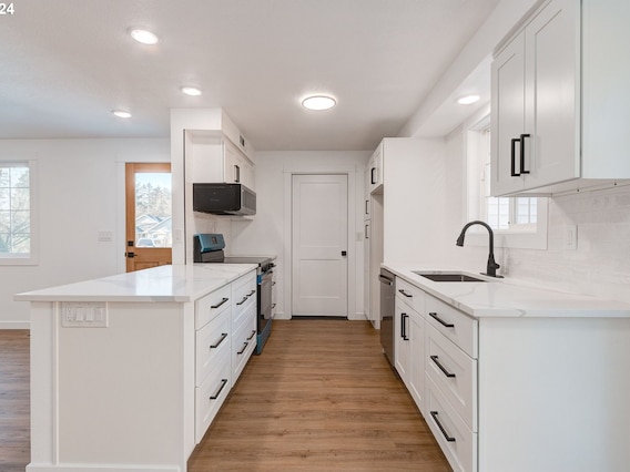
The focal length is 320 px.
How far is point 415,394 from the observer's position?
6.78 feet

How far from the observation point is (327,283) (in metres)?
4.66

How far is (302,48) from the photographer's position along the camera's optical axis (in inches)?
80.0

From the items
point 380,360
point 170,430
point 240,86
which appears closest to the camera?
point 170,430

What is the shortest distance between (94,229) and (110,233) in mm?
201

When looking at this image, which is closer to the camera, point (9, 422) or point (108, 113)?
point (9, 422)

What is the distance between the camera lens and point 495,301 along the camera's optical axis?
1.35 metres

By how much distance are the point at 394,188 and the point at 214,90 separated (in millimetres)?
1870

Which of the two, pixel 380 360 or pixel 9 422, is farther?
pixel 380 360

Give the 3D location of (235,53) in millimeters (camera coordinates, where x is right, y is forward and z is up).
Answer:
(-515, 2111, 1186)

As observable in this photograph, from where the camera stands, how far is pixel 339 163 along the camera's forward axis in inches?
180

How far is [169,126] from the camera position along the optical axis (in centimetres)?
371

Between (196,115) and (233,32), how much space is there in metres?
1.34

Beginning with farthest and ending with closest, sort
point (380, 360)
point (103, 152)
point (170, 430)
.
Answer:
point (103, 152)
point (380, 360)
point (170, 430)

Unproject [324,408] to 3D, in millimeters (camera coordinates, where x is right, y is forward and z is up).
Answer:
(65, 2204, -1174)

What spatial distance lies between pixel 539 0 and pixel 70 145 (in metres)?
4.91

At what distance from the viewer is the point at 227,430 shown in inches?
77.5

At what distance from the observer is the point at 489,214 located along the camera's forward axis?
8.49ft

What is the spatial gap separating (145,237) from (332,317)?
2.72 metres

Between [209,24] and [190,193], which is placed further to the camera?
[190,193]

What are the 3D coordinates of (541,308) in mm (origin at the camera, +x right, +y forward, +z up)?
(874, 1238, -280)

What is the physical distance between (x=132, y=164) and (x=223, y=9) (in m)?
3.11

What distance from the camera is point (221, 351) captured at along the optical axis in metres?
2.06
